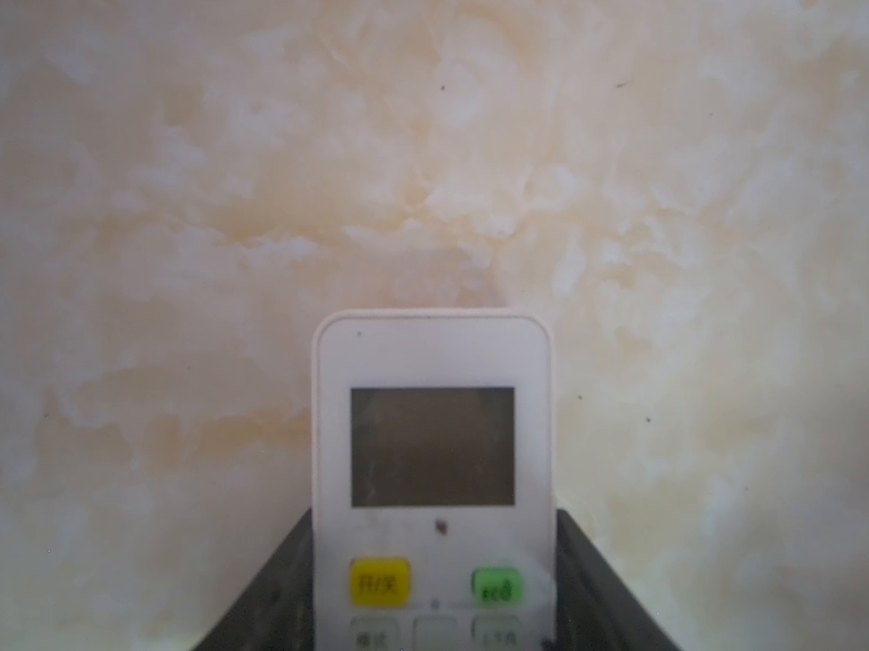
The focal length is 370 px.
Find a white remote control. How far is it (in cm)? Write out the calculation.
Position in the image: (432, 446)
Opposite edges: (313, 480), (552, 480)
Size in pixels = 552 - 313 = 239 px
True size ≈ 5.2 cm
Depth = focal length · true size / size in pixels = 370 · 5.2 / 239 = 8.1 cm
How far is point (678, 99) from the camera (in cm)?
11.0
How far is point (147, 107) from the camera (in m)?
0.092
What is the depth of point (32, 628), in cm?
9.1
